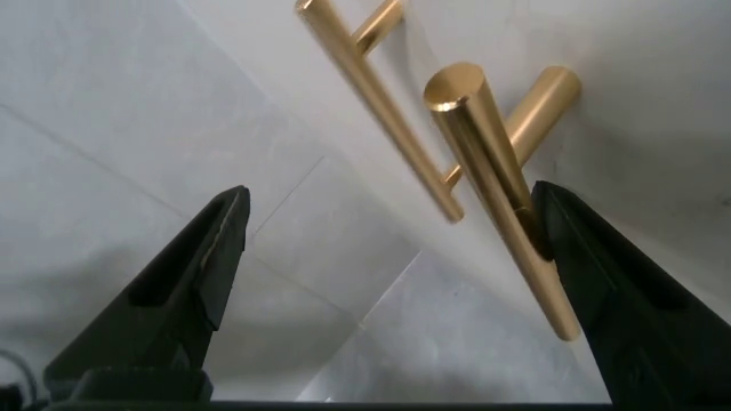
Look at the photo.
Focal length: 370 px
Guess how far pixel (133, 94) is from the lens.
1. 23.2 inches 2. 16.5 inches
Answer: 2. 16.5 inches
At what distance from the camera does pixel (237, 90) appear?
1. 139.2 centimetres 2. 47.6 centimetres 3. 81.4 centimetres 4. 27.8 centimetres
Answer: 2. 47.6 centimetres
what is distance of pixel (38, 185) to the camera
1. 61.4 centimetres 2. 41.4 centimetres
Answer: 2. 41.4 centimetres
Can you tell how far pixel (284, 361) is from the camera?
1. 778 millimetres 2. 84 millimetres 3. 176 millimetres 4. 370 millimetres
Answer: 1. 778 millimetres
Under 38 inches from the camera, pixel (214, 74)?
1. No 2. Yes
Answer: 2. Yes
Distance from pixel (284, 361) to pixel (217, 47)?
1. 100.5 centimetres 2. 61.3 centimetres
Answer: 2. 61.3 centimetres
